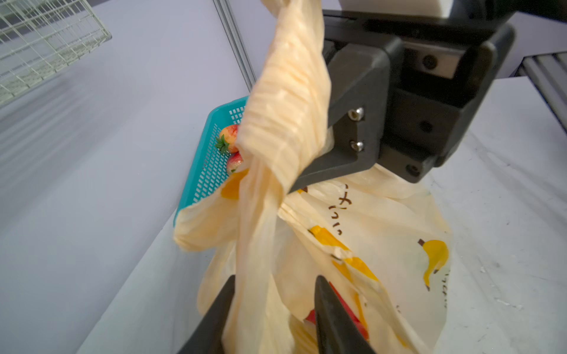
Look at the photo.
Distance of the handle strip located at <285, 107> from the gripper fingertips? roughly 0.078 m
